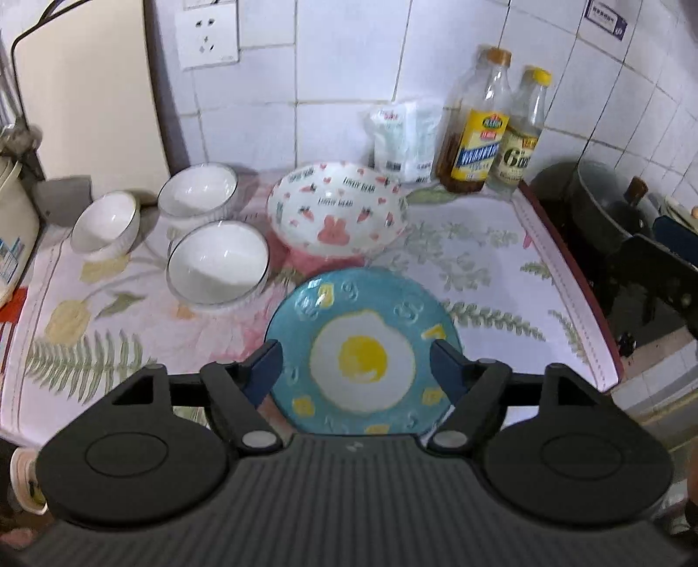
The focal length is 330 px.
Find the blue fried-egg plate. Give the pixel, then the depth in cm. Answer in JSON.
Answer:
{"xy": [361, 349], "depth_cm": 33.3}

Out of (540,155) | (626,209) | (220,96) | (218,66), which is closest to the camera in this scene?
(218,66)

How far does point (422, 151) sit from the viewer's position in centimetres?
48.7

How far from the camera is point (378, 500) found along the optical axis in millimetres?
45

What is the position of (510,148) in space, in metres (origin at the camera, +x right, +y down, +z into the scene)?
(0.270, -0.209, 0.483)

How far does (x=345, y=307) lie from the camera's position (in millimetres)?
359

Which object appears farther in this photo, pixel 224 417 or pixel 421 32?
pixel 421 32

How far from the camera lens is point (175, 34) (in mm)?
303

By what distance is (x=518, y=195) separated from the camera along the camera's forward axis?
1.844 feet

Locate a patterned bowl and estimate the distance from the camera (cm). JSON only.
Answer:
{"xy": [338, 208], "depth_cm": 47.8}

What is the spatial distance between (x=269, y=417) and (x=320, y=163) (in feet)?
1.243

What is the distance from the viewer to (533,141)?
0.459m

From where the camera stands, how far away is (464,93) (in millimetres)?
439

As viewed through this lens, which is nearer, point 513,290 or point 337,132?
point 513,290

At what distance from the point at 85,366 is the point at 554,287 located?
2.193ft

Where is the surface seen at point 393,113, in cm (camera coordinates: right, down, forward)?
(6.1, -23.4, 44.4)

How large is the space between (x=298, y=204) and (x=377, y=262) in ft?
0.491

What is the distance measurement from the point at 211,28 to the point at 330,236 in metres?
0.340

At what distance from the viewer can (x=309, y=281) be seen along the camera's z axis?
1.145 feet

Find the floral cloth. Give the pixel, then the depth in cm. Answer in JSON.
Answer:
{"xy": [488, 261], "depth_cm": 45.2}
